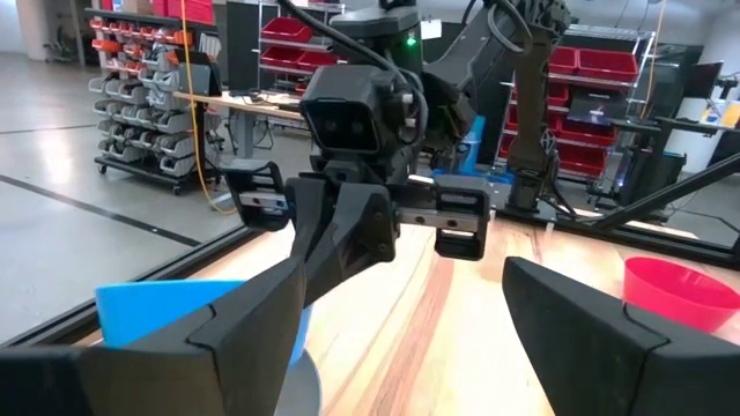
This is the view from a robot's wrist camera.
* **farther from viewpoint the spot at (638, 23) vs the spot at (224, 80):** the spot at (638, 23)
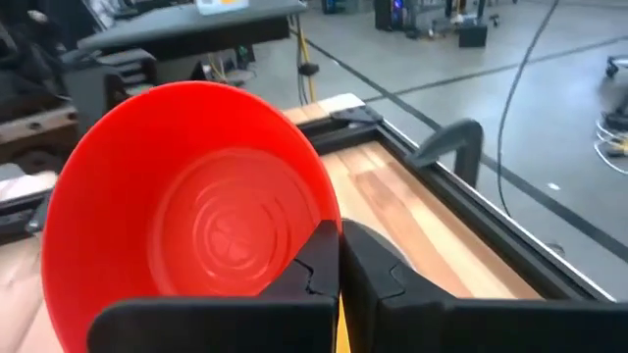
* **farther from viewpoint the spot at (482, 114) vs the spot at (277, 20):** the spot at (482, 114)
